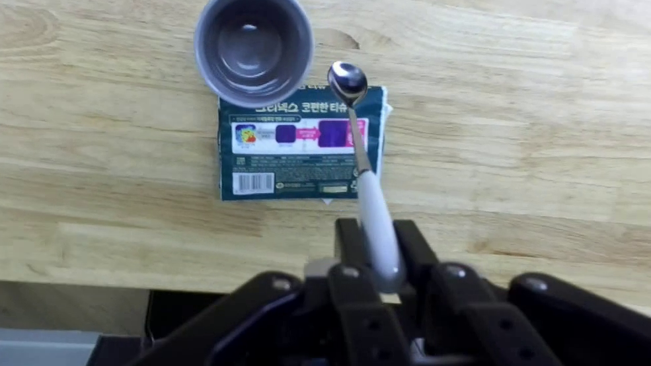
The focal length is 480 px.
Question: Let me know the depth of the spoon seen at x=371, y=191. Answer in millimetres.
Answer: Looks like 176 mm.

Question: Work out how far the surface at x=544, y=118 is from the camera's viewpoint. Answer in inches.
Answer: Approximately 21.0 in.

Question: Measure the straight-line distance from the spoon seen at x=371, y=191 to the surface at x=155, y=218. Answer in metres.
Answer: That's roughly 0.372 m.

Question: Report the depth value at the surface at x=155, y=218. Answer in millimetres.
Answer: Close to 492 mm.

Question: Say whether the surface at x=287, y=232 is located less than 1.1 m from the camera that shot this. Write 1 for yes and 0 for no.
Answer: 1

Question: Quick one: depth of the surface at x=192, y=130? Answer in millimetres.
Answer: Maybe 473 mm.

